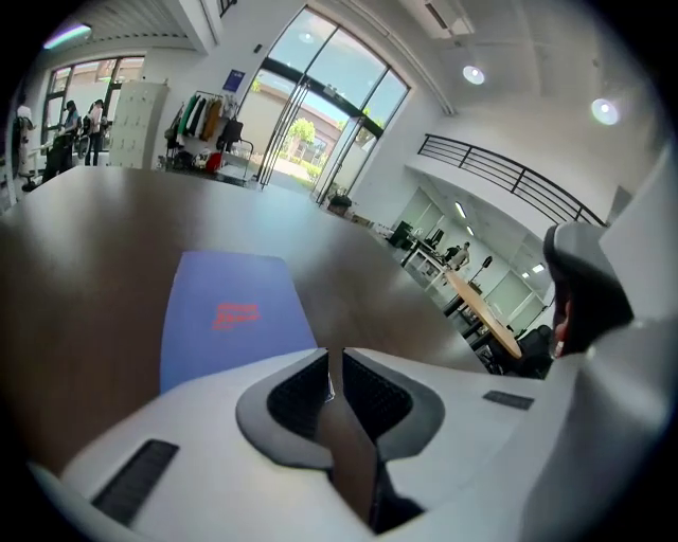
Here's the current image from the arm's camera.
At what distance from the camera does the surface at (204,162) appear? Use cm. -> 205 centimeters
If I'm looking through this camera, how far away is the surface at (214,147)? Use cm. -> 210 centimeters
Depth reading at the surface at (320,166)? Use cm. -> 384 centimeters
